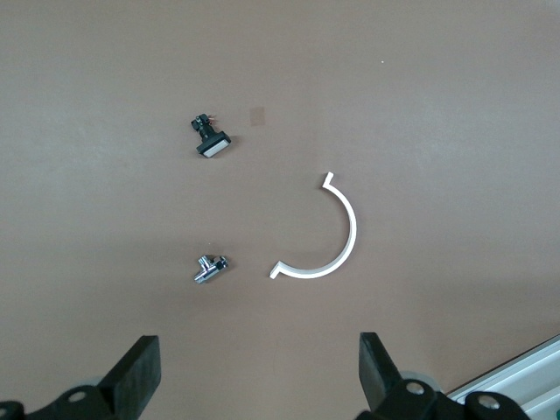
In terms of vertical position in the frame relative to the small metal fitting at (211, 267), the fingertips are further down.
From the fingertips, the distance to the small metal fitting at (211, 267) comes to 16 inches.
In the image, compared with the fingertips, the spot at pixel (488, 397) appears lower.
